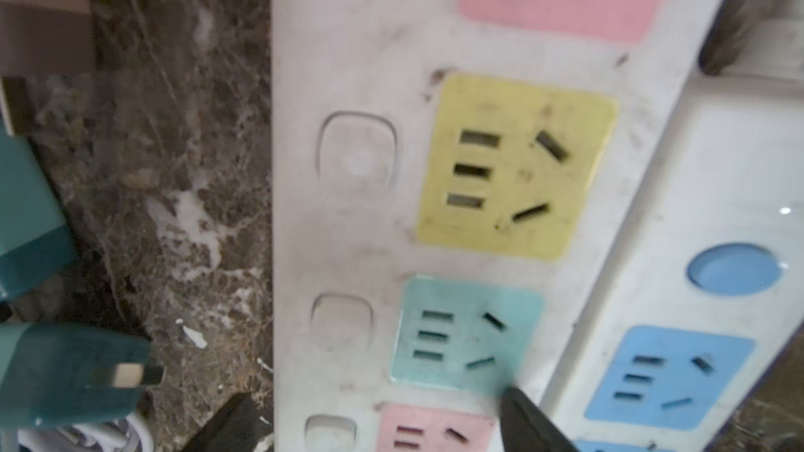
[request] If you faced the camera, which of your ears, left or right, would be farther from the teal plug at (26, 376)?
[reply] left
[request] To crop away whatever lies beyond the teal plug at (26, 376), on the side opposite the blue-socket power strip at (758, 167), which edge of the image would you trim, left or right?
[reply] left
